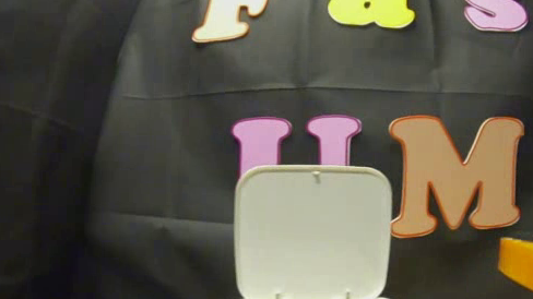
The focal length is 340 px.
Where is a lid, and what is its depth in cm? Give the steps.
Position in the image: (314, 210)
Opposite edges: (235, 236), (390, 236)
Size in the image = 390 − 235 = 155 px
Actual size ≈ 19.2 cm
Depth = focal length × actual size / size in the image = 340 × 19.2 / 155 = 42.1 cm
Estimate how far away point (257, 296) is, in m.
0.411
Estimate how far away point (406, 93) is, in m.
0.770
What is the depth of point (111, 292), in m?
0.806
